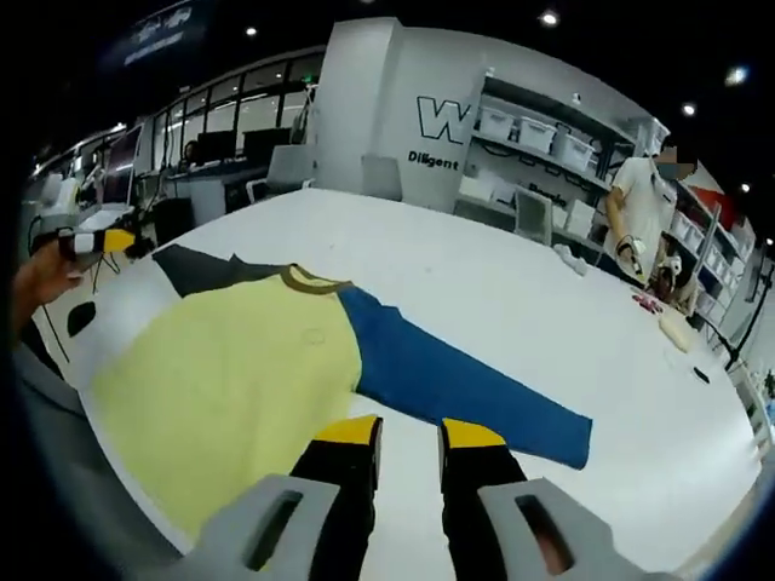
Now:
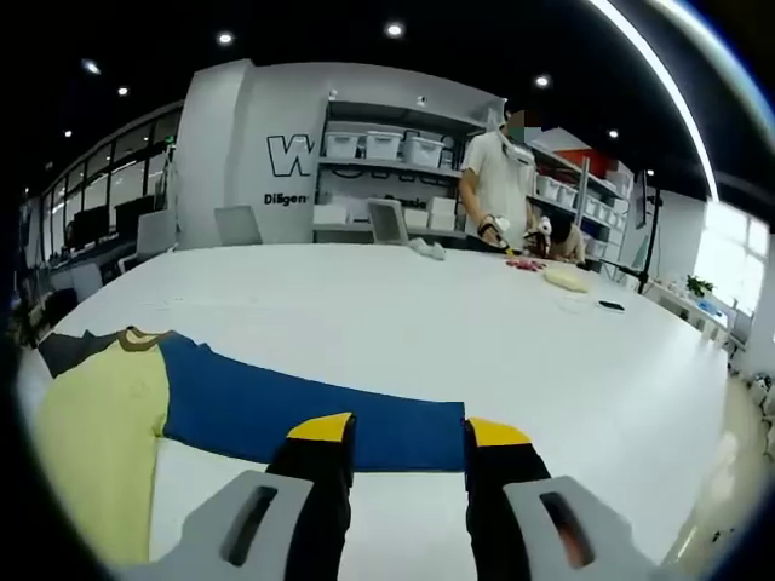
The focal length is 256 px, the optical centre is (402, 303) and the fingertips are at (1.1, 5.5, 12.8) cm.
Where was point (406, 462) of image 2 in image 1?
[543, 452]
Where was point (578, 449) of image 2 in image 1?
[630, 499]
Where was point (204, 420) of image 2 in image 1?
[400, 384]
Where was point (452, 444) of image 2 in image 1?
[578, 448]
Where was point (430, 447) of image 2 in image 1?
[561, 446]
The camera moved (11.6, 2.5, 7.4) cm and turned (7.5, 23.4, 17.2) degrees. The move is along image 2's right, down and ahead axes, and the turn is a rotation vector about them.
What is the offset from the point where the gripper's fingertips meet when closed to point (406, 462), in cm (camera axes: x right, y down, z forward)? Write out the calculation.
In image 1: (543, 452)
Lens distortion: too large to triangulate
Depth by eye ~ 18.5 cm
Right of the camera ~ 0.3 cm
Down from the camera ~ 13.3 cm
Offset = (right, down, depth) - fingertips = (0.3, 13.3, 18.5) - (1.1, 5.5, 12.8) = (-0.8, 7.8, 5.7) cm
Would the fingertips close on that exact spot? no
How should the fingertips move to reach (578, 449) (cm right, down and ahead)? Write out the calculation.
In image 1: (630, 499)
Lens distortion: too large to triangulate
Depth by eye ~ 18.8 cm
Right of the camera ~ 18.3 cm
Down from the camera ~ 15.2 cm
Offset = (right, down, depth) - fingertips = (18.3, 15.2, 18.8) - (1.1, 5.5, 12.8) = (17.2, 9.7, 6.0) cm
Would the fingertips close on that exact spot? no
